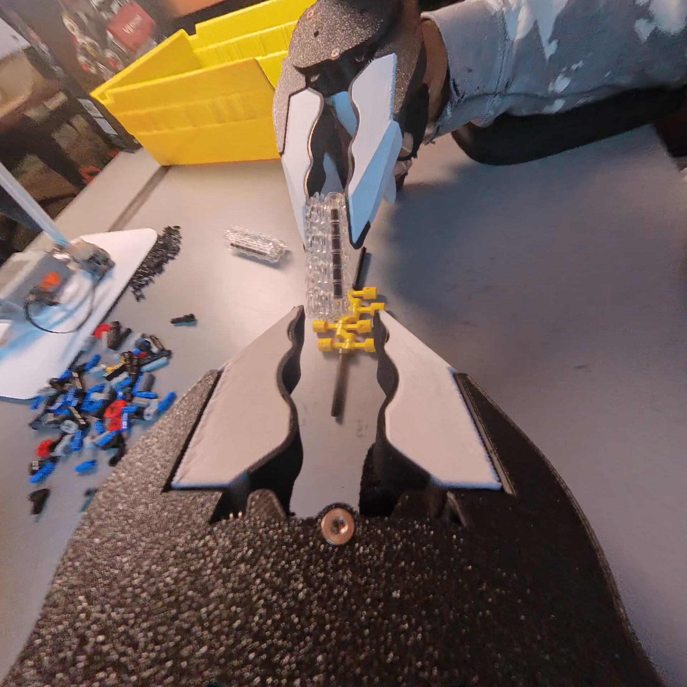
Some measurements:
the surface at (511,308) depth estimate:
19.6 cm.
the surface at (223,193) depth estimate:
37.6 cm.
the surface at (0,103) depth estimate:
24.9 cm.
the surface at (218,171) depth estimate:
40.9 cm.
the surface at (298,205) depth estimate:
17.0 cm.
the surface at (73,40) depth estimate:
42.2 cm.
